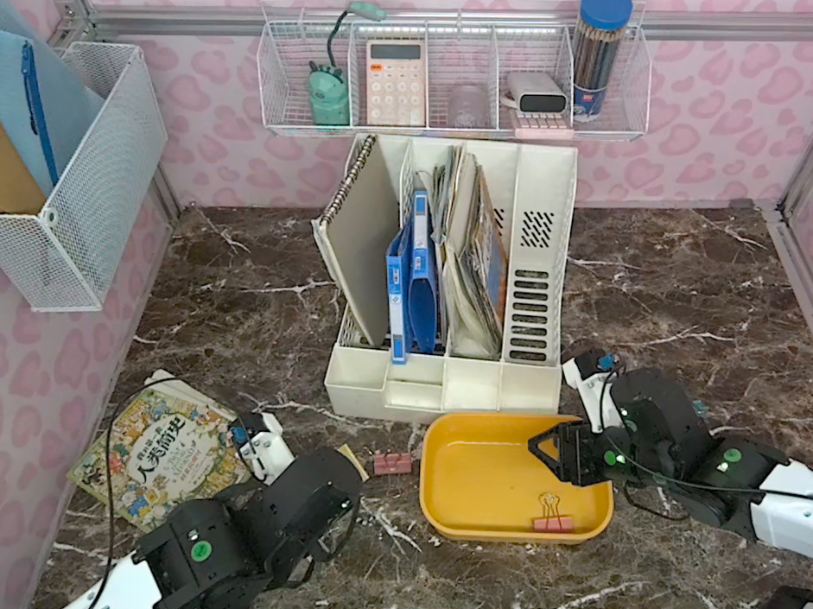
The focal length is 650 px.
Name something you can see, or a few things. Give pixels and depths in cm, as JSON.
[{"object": "grey spiral notebook", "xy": [354, 223], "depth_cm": 86.8}, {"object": "green desk lamp", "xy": [328, 92], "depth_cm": 92.6}, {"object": "clear glass jar", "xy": [467, 105], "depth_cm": 97.2}, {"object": "pink white calculator", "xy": [395, 80], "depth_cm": 96.8}, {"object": "white digital clock", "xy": [534, 96], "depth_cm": 90.2}]
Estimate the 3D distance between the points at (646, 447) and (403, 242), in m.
0.41
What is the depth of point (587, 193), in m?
1.25
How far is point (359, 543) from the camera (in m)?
0.84
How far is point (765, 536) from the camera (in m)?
0.56
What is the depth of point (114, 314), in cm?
109.0
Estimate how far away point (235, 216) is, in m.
1.24
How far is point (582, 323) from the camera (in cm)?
106.8
